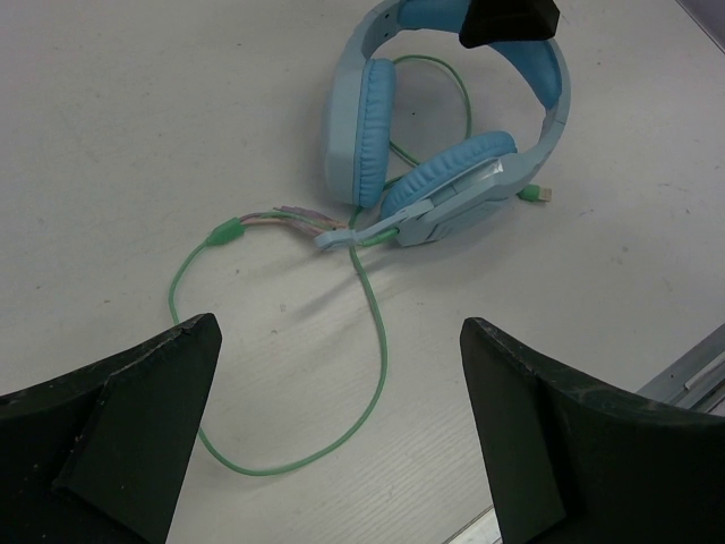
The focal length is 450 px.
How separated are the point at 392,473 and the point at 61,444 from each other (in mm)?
282

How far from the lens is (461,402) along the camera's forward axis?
1.133ft

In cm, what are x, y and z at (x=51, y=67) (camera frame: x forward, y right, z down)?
(37.5, -25.8, -17.8)

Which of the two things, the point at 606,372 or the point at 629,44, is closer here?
the point at 606,372

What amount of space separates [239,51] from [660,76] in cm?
48.3

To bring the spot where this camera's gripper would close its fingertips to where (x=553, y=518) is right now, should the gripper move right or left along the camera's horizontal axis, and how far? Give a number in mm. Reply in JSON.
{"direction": "right", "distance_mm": 42}

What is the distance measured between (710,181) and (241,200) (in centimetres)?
49.5

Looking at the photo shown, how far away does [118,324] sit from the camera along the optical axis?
1.040 ft

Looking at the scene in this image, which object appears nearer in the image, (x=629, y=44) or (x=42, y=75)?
(x=42, y=75)

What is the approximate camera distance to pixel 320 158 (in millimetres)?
395

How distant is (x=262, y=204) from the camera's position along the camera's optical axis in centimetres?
36.9

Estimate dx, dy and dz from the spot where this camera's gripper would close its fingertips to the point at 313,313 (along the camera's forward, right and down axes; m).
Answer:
(0.198, -0.026, 0.012)

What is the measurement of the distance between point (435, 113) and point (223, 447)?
351 millimetres

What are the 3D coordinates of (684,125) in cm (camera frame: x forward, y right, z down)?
(50.0, 37.7, -17.2)

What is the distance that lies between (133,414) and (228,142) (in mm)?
328

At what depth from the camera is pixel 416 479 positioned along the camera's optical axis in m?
0.320

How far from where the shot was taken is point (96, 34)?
394 mm

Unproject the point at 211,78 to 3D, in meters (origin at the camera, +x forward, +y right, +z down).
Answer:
(0.401, -0.130, -0.179)

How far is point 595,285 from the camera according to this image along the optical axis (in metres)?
0.405

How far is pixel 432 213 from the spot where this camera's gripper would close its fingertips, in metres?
0.191

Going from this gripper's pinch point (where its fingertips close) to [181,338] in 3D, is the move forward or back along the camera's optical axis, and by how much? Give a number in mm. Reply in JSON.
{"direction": "back", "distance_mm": 27}

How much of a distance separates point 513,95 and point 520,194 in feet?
0.404

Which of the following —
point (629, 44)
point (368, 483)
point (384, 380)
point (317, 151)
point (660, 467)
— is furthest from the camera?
point (629, 44)

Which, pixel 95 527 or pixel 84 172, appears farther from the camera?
pixel 84 172

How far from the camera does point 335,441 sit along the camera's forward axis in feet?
1.046

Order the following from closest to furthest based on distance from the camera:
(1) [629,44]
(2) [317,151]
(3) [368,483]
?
(3) [368,483], (2) [317,151], (1) [629,44]

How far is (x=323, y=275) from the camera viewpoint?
1.177 feet
